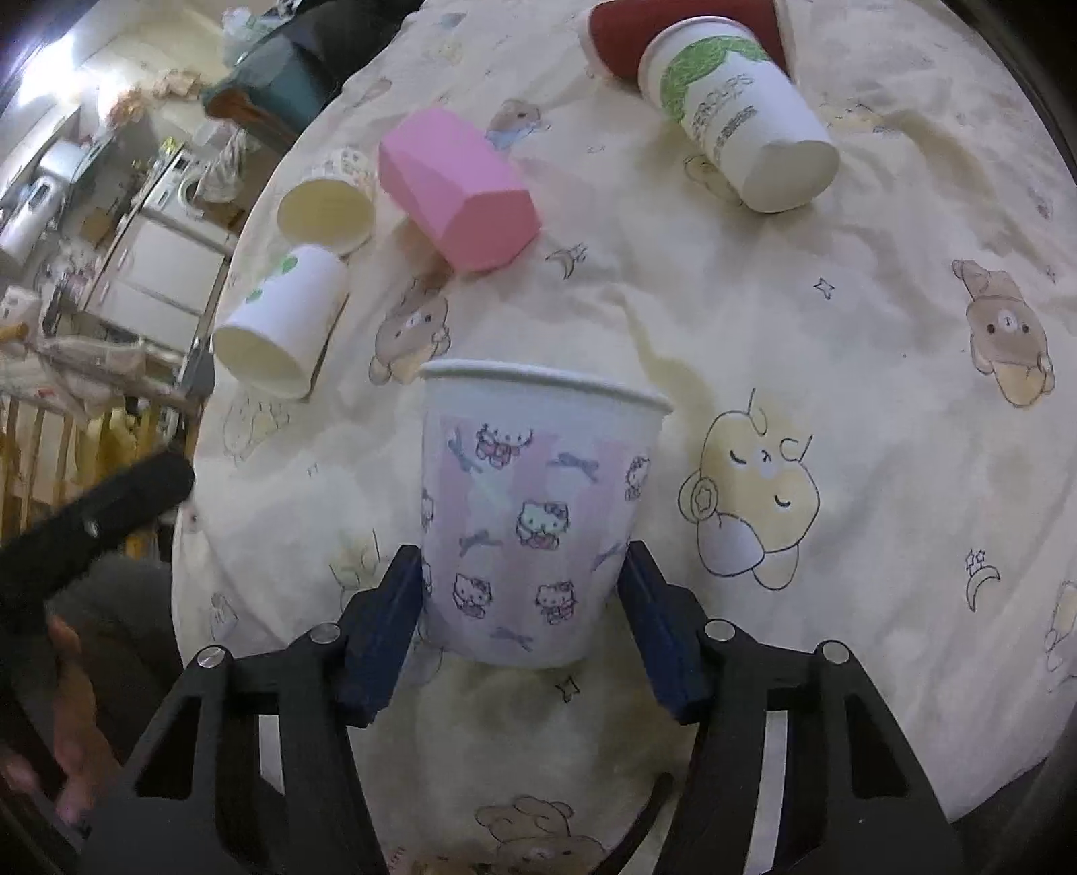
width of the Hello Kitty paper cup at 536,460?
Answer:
49 millimetres
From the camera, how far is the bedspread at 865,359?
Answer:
105 millimetres
